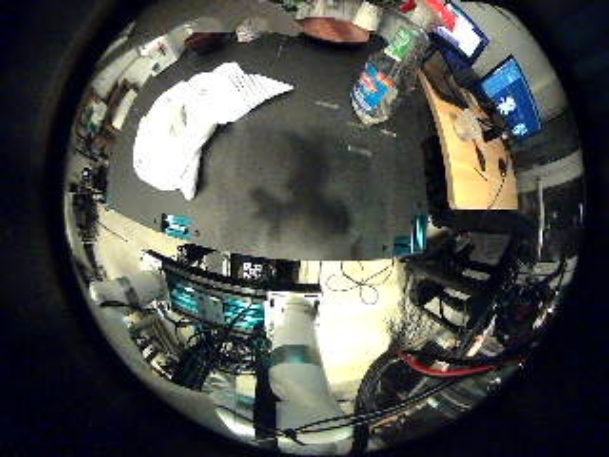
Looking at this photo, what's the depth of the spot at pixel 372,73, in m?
about 0.190 metres
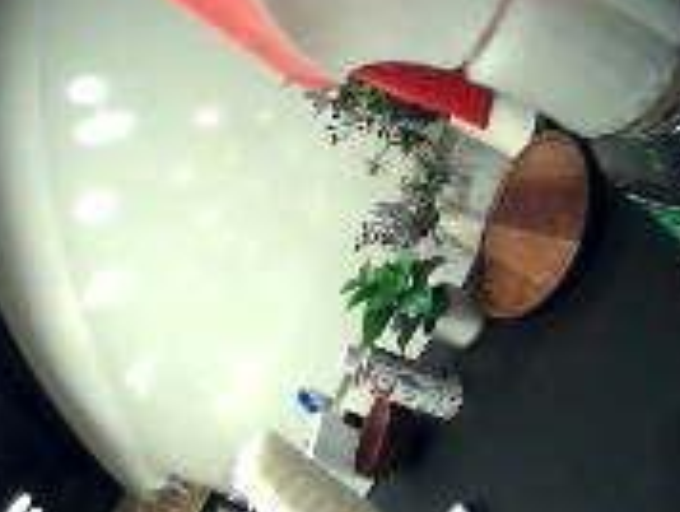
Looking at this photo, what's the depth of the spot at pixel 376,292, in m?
about 0.469 metres
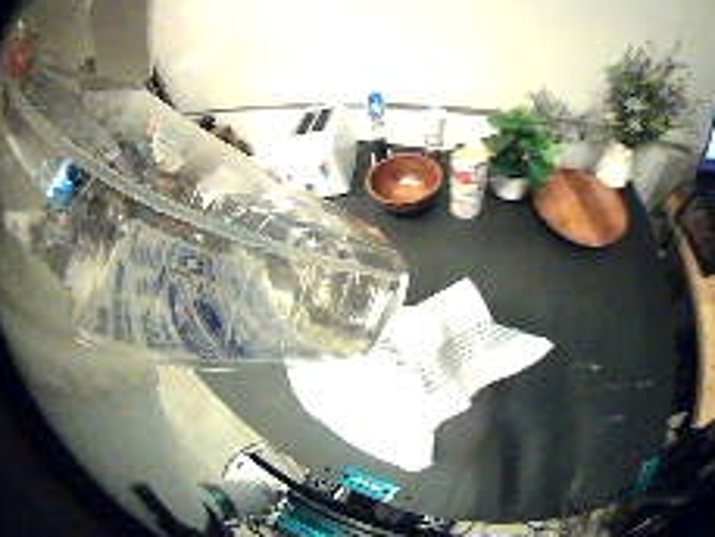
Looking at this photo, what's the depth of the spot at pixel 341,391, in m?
about 0.377 metres
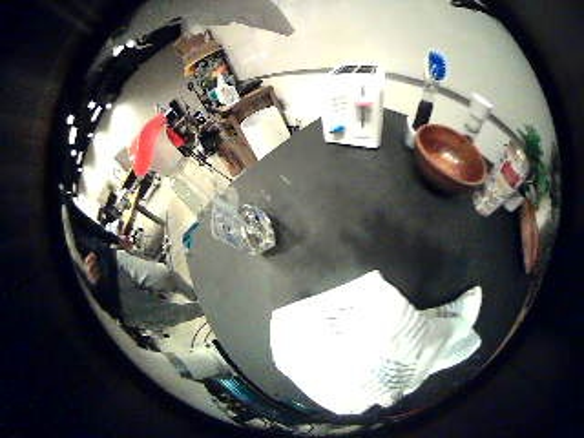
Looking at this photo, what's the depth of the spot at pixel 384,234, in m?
about 0.232 metres
